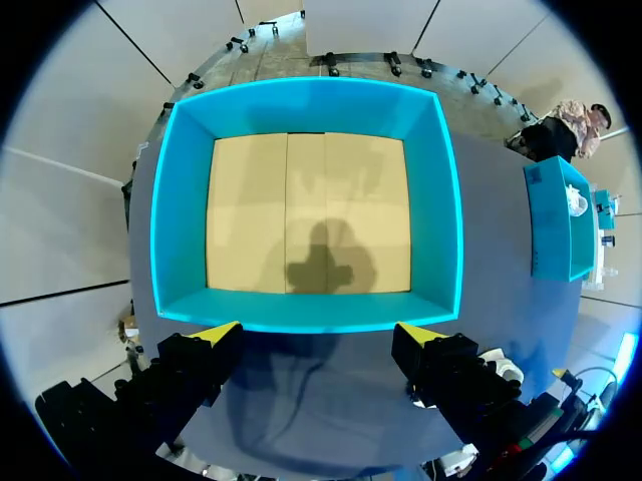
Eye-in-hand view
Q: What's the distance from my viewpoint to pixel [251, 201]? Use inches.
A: 13.3 in
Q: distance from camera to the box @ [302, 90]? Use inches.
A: 8.9 in
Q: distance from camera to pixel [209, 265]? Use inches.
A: 13.3 in
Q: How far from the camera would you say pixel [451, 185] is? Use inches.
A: 8.2 in
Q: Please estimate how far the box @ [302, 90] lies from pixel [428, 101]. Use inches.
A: 6.9 in
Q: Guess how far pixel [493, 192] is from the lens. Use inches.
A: 13.6 in
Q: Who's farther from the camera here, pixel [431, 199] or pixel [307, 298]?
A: pixel [307, 298]
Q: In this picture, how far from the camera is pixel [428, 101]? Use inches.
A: 8.5 in
